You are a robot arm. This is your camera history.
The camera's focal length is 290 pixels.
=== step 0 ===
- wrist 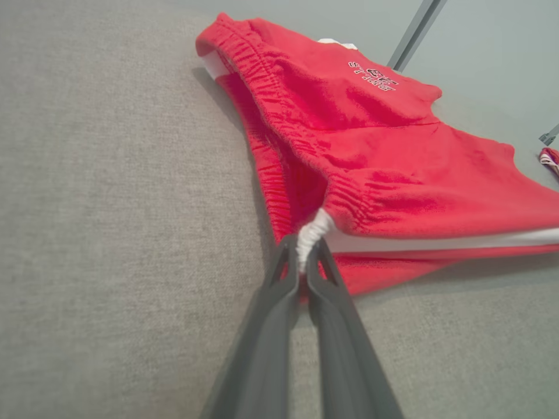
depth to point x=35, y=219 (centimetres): 11.5
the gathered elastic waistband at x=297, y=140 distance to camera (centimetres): 16.2
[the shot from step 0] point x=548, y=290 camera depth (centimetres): 19.7
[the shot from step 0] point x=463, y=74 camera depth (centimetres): 85.9
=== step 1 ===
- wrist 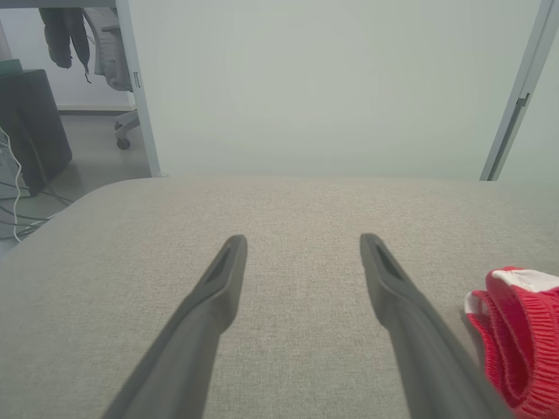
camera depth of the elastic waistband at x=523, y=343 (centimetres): 17.3
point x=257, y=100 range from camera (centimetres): 77.4
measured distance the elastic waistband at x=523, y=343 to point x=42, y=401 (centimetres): 33.1
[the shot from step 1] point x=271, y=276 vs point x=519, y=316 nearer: point x=519, y=316
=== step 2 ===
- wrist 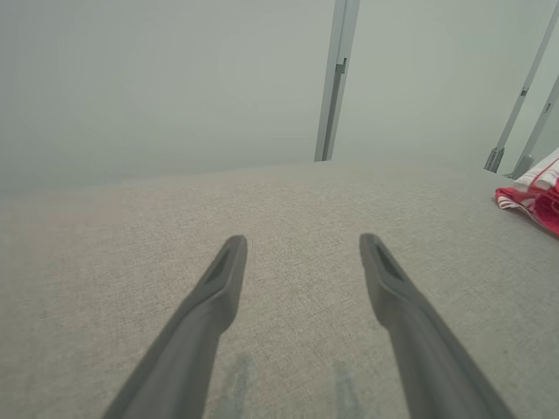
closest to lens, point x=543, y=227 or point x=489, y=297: point x=489, y=297
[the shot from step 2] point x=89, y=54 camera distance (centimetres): 51.3
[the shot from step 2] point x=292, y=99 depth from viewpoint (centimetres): 71.1
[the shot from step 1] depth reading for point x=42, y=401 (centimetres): 19.5
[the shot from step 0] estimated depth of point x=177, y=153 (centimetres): 15.6
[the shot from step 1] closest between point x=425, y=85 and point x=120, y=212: point x=120, y=212
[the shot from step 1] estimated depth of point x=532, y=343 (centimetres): 16.7
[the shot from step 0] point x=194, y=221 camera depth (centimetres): 13.5
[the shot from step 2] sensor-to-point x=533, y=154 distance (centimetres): 111.2
